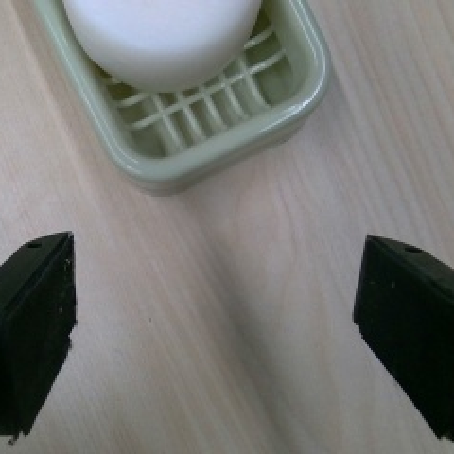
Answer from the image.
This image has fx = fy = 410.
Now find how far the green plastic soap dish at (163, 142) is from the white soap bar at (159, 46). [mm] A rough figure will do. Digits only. 40
